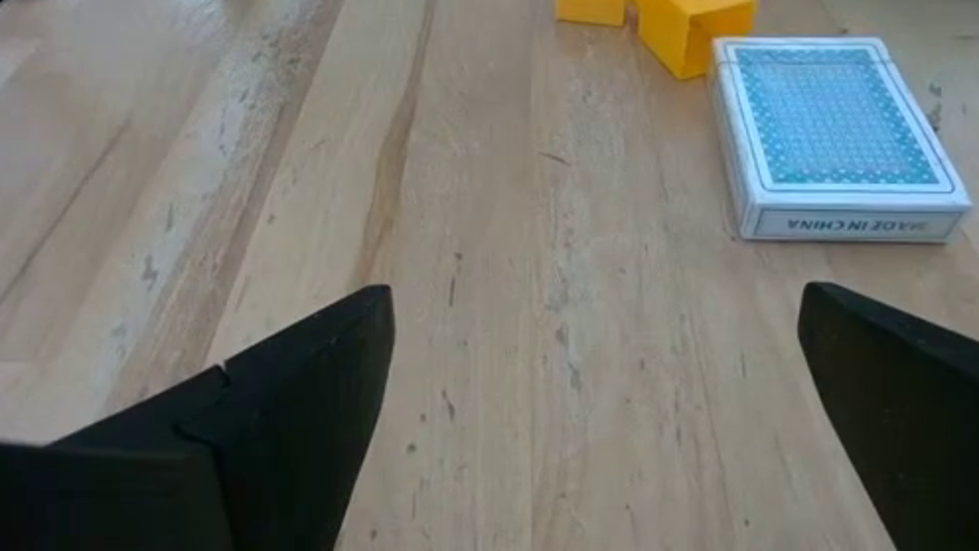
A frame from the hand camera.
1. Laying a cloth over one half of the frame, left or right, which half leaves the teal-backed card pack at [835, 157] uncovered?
left
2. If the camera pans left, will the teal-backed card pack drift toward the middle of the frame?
no
